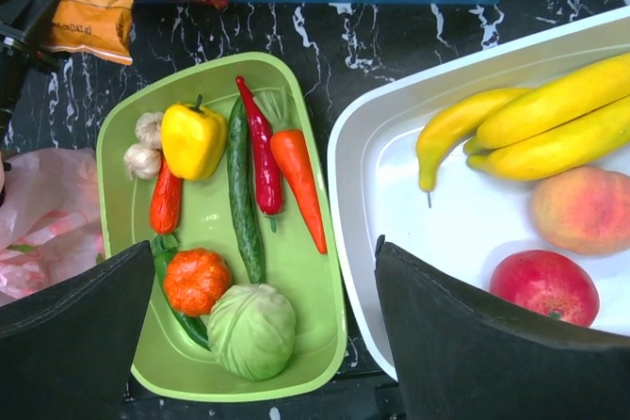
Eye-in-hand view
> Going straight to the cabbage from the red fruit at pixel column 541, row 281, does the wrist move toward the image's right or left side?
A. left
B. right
A.
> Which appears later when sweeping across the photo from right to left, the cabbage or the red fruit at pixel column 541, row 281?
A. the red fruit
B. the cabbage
B.
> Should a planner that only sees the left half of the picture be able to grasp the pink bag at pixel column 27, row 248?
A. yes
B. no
A.
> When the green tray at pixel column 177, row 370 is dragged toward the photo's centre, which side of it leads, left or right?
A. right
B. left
A.
